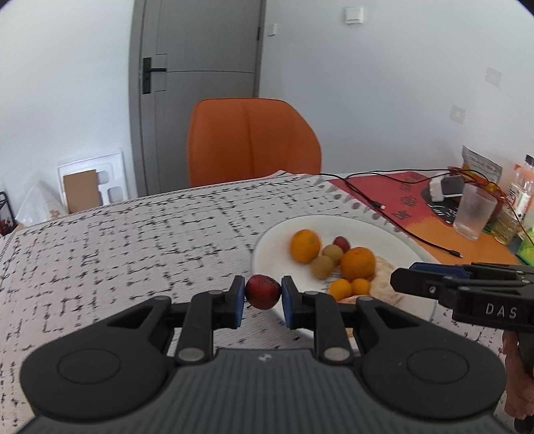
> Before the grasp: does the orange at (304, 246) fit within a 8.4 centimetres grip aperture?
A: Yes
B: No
A
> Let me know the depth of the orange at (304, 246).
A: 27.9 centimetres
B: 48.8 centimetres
A
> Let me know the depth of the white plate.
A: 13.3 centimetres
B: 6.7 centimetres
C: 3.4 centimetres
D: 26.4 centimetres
D
